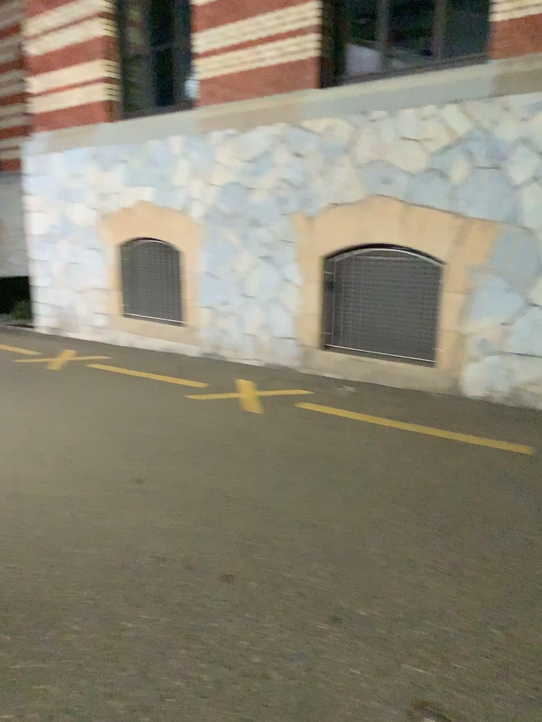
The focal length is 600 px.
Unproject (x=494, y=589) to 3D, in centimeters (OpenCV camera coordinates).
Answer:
(97, 103, 261)

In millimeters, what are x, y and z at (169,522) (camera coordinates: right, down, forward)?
(-554, 931, 3305)

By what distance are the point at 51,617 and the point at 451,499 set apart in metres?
2.20

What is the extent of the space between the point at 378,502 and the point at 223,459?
1.18m

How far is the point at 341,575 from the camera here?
9.02 ft

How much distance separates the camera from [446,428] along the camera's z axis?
4602 mm

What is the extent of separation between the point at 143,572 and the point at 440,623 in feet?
4.41

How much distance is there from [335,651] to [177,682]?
59 centimetres

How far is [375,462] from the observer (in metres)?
4.02

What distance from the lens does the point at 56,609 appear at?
101 inches

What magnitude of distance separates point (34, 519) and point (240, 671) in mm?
1735

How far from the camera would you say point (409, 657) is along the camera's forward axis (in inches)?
87.2

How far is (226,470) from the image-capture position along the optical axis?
3953 mm

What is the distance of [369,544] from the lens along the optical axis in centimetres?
300

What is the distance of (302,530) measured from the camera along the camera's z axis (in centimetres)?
317

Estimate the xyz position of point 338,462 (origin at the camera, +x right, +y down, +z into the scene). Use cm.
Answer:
(46, 74, 403)

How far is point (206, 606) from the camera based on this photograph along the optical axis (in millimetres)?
2561
